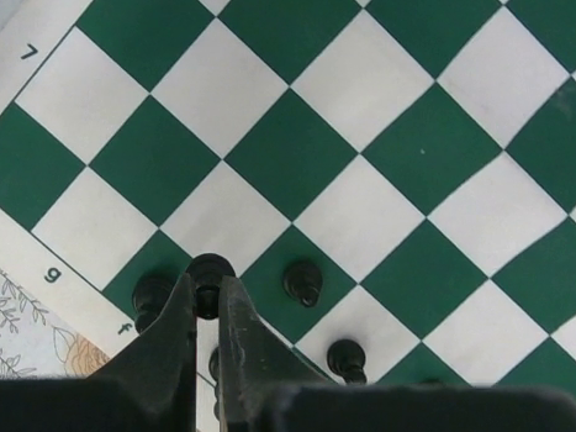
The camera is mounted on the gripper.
Relative to the camera, is the surface at [199, 278] nearer than the surface at [359, 96]?
[A] No
[B] Yes
Answer: B
What's the depth to the surface at [535, 220]?
[A] 10 cm
[B] 22 cm
Answer: B
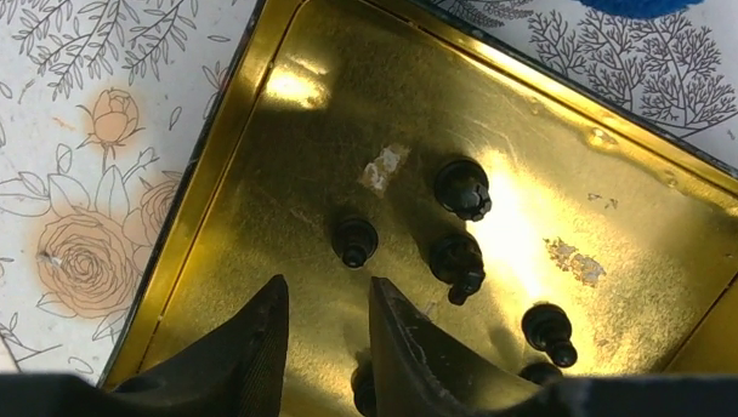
What's the depth to the surface at [314, 1]?
[A] 31 cm
[B] 16 cm
Answer: B
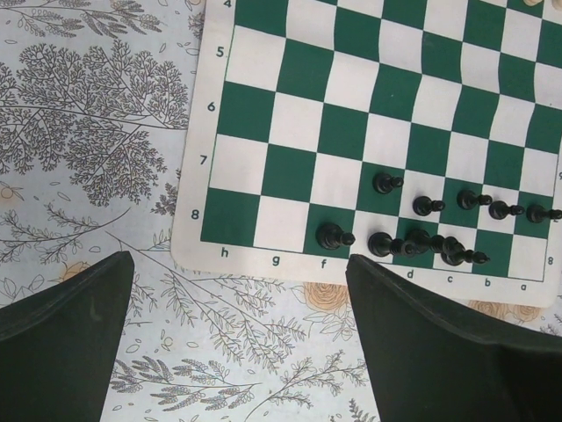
What's the depth to the surface at [189, 338]?
[A] 25 cm
[B] 41 cm
Answer: A
